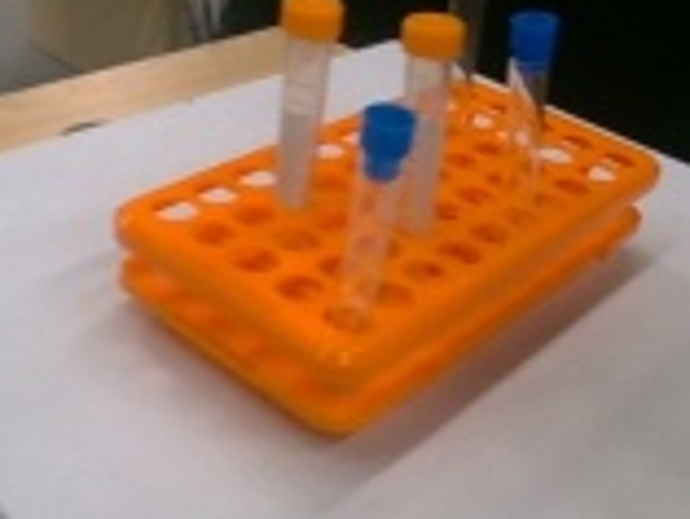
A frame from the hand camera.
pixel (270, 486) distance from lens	0.32m
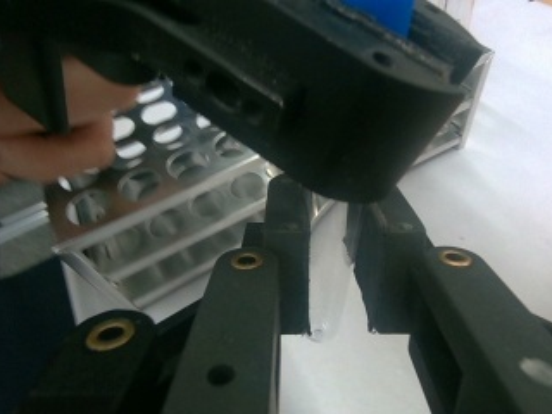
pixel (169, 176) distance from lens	0.18m
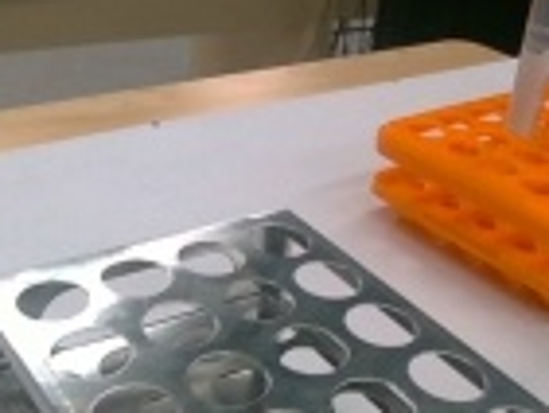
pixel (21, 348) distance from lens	0.20m
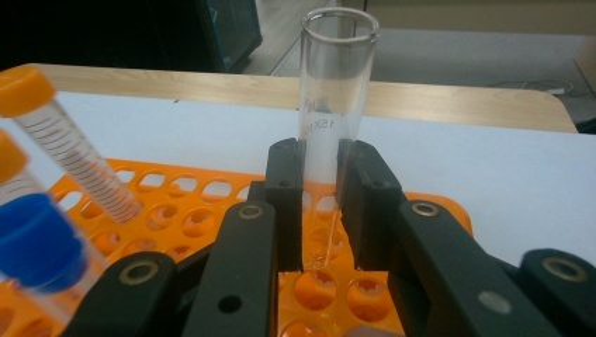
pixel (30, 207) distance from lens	0.06m
